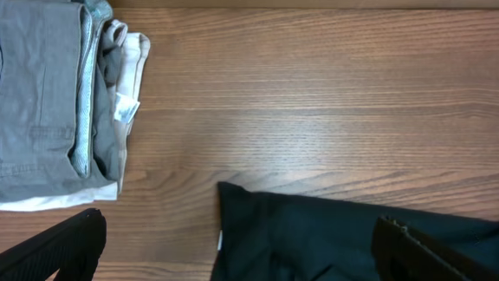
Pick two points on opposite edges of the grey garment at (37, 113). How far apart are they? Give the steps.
True size ~ 21.9 cm
Edge pixels: (37, 0), (37, 195)
Apparent size = 195 - 0 = 195 px
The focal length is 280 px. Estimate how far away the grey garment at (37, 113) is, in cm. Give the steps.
Depth = focal length * true size / apparent size = 280 * 21.9 / 195 = 31.4 cm
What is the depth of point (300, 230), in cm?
38.6
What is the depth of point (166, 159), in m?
0.403
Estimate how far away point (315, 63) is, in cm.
43.0
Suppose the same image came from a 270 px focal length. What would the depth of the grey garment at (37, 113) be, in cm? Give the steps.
Depth = focal length * true size / apparent size = 270 * 21.9 / 195 = 30.3 cm
